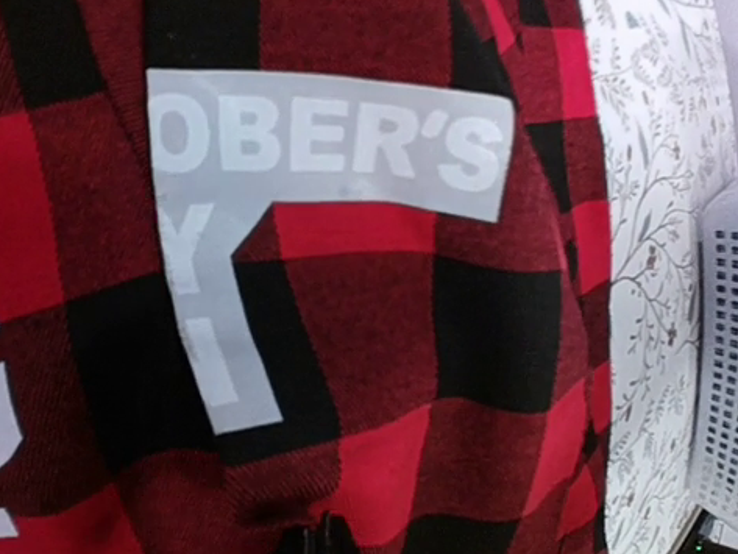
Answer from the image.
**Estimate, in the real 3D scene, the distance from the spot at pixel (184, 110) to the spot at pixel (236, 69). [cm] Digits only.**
1.3

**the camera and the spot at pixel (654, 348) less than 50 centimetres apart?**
yes

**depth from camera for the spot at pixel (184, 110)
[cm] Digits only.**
9.5

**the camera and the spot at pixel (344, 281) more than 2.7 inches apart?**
yes

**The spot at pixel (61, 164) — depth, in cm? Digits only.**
8.5

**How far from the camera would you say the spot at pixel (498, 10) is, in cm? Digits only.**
16.4

